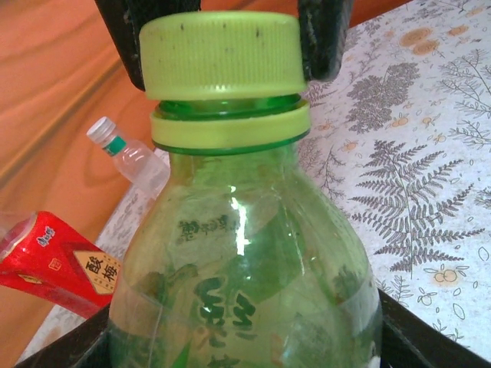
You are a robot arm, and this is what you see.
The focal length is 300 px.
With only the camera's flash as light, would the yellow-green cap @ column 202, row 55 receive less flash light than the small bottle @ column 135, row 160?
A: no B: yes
A
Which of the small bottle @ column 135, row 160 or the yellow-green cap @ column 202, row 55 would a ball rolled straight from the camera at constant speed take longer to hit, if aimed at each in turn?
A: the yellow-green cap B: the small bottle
B
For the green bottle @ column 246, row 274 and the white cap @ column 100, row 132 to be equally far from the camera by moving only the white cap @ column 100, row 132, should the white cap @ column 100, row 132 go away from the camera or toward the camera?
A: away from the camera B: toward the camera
B
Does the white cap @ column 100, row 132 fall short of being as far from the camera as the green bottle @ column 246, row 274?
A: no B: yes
A
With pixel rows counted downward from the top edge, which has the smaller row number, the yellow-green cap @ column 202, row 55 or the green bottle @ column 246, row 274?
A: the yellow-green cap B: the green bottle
A
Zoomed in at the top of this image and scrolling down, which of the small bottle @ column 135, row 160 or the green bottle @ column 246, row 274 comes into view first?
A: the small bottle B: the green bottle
A
